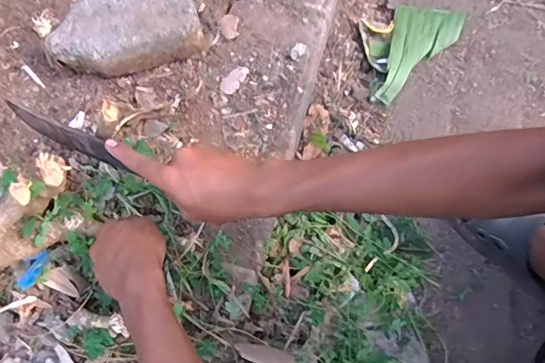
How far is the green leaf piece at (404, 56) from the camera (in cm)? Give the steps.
Opposite edges: (414, 6), (387, 106)
Real size ≈ 17.7 cm
Apparent size = sqrt((414 - 387)^2 + (106 - 6)^2) = 104 px
Focal length ≈ 460 px
Depth = focal length * real size / apparent size = 460 * 17.7 / 104 = 78.3 cm
